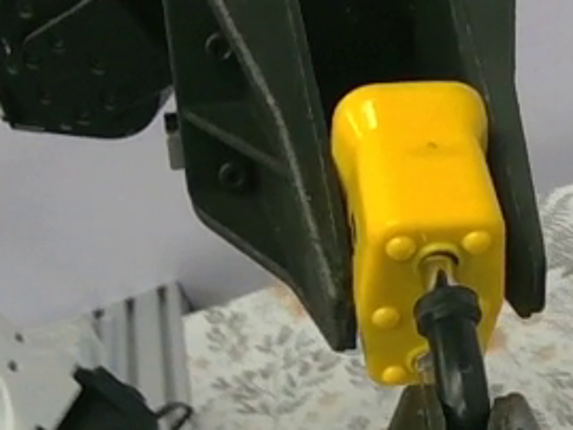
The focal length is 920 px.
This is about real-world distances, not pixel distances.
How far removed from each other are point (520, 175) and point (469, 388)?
0.056 m

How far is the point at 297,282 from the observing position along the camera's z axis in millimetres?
190

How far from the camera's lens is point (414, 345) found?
0.155 m

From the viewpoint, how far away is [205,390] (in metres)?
0.744

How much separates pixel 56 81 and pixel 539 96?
0.592 metres

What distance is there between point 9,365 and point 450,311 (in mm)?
426

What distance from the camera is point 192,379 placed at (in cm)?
76.2

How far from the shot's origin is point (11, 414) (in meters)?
0.514

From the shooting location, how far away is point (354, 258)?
0.531 feet

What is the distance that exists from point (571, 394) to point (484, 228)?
51.5 centimetres

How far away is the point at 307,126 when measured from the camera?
0.569 feet

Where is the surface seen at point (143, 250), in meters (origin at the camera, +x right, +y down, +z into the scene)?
(-0.122, 0.033, 0.864)

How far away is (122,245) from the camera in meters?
0.859

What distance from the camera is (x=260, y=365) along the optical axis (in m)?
0.748

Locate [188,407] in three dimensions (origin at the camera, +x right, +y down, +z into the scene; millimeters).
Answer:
(-73, 149, 728)

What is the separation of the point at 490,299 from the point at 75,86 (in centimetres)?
21.3

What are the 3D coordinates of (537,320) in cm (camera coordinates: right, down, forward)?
(19.3, 8.1, 68.8)

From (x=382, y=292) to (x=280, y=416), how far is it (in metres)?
0.562
